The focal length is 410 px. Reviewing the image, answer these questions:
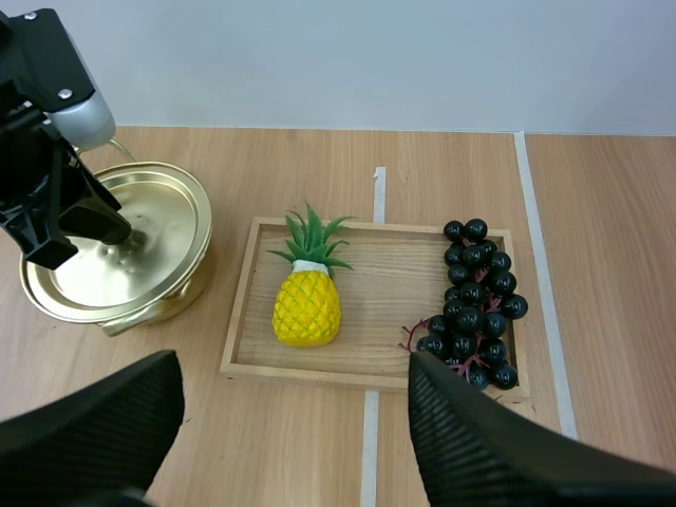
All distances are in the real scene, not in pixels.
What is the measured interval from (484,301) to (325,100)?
0.941 ft

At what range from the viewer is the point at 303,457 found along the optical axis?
341 millimetres

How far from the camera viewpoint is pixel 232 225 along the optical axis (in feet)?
1.485

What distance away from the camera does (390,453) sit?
1.114 ft

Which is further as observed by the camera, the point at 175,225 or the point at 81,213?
the point at 175,225

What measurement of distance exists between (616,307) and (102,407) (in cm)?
43.6

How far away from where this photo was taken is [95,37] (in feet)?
1.365

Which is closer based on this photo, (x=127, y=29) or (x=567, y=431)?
(x=567, y=431)

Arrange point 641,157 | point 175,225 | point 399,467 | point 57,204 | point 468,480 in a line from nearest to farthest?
point 468,480
point 57,204
point 399,467
point 175,225
point 641,157

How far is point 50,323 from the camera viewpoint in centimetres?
40.9

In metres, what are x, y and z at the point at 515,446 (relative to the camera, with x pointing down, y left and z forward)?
(0.030, -0.028, 0.064)

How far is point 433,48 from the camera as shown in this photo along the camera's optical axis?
1.310 ft

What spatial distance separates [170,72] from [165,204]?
172mm

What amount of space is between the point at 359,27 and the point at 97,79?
0.309 meters

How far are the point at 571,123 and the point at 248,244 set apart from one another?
393 mm

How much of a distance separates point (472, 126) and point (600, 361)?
0.290 m

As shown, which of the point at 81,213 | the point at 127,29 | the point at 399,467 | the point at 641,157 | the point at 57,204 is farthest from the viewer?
the point at 641,157

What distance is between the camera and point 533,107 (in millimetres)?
456

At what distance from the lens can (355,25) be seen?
0.385 metres

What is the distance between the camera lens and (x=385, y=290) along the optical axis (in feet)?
1.304

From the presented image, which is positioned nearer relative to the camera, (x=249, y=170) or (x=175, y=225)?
(x=175, y=225)

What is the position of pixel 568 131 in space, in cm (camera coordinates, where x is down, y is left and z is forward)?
(-15.0, -27.2, 48.3)

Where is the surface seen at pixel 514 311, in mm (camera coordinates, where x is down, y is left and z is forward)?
(44, -143, 335)
